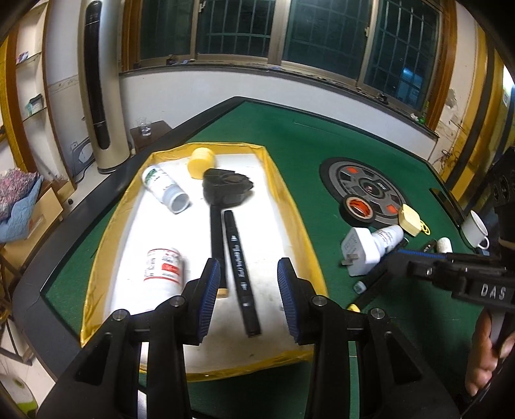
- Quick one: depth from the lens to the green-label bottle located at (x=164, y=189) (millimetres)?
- 225 mm
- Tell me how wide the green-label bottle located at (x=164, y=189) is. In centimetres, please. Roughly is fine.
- 3 cm
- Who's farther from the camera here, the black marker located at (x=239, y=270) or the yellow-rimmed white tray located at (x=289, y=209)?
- the yellow-rimmed white tray
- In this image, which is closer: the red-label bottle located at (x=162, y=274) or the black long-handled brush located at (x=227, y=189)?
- the red-label bottle
